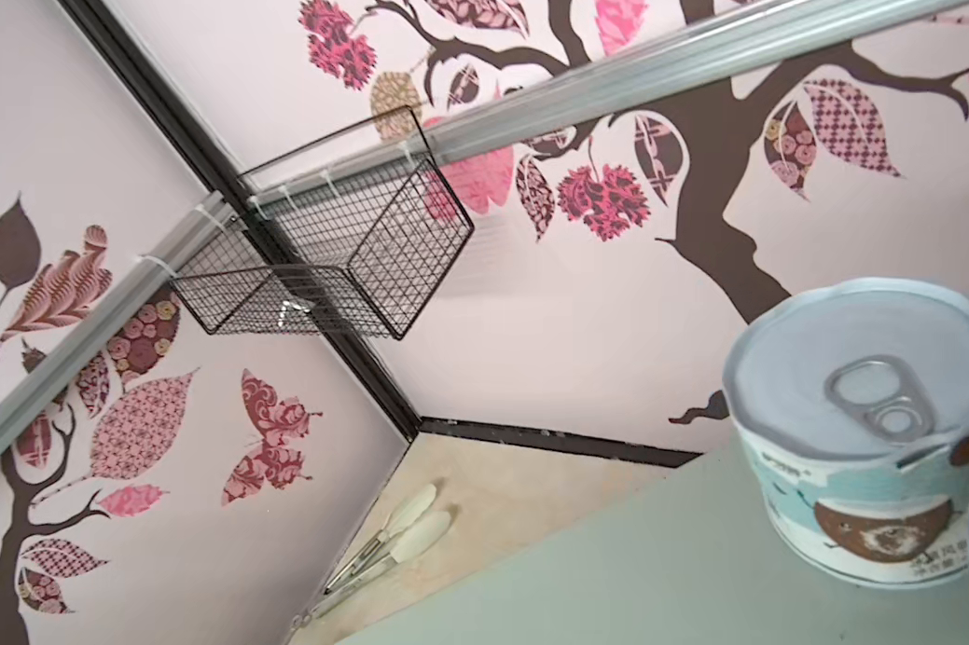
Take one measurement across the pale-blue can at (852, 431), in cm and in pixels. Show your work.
Actual size ≈ 9.4 cm
Edge pixels: (819, 568), (890, 278)
Size in pixels = √((890 - 819)² + (568 - 278)²) = 299 px
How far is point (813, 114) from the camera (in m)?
0.434
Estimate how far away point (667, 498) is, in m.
0.273
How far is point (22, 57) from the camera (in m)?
0.687
